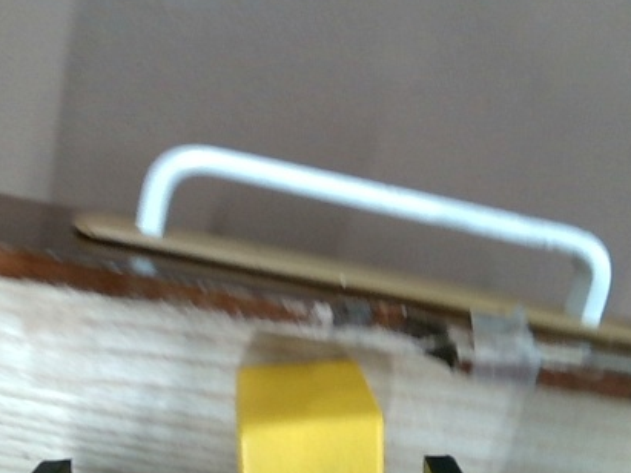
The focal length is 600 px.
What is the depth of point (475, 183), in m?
0.342
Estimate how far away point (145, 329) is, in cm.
23.5
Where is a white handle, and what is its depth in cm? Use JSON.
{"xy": [183, 162], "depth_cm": 18.8}
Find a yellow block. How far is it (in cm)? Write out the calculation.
Location: (309, 418)
Opposite edges: (239, 461), (383, 451)
Size in the image = sqrt((383 - 239)^2 + (461 - 451)^2) = 144 px
Real size: about 4.8 cm
Depth = focal length * real size / size in the image = 600 * 4.8 / 144 = 20.0 cm
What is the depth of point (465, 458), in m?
0.263
